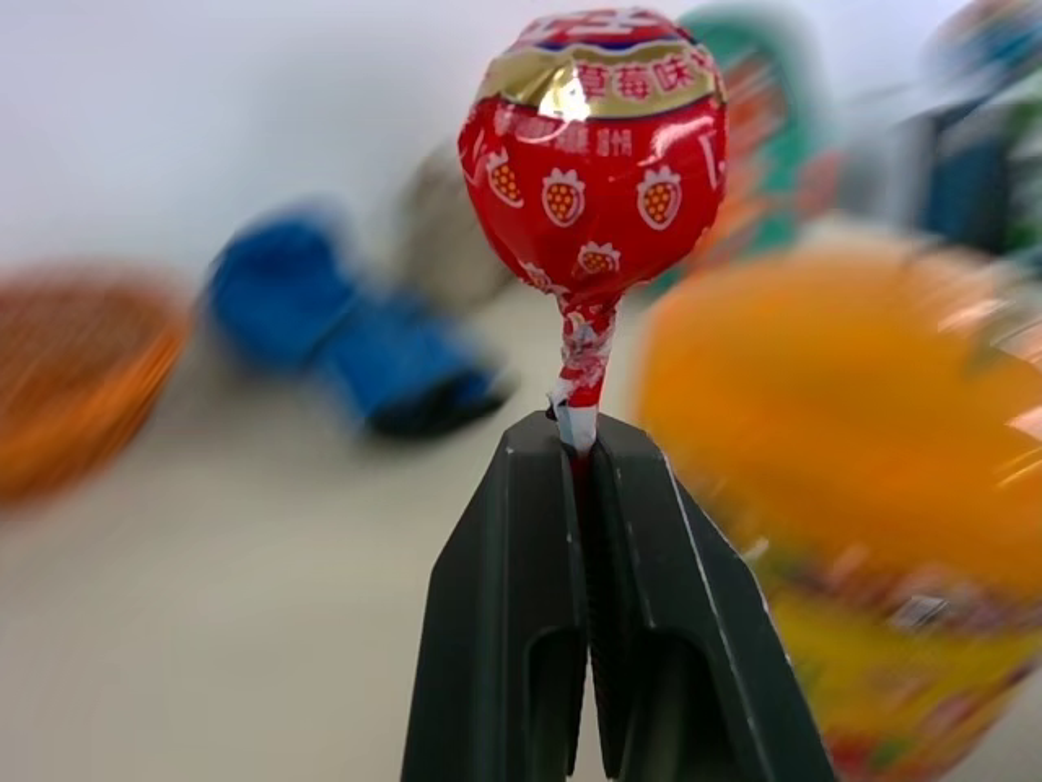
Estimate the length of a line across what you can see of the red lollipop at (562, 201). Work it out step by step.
Physical size ≈ 3.3 cm
Opposite edges: (458, 144), (676, 263)
Size in pixels = √((676 − 458)² + (263 − 144)²) = 248 px
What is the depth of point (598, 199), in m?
0.075
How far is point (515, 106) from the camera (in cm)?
7.8
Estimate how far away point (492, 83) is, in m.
0.083
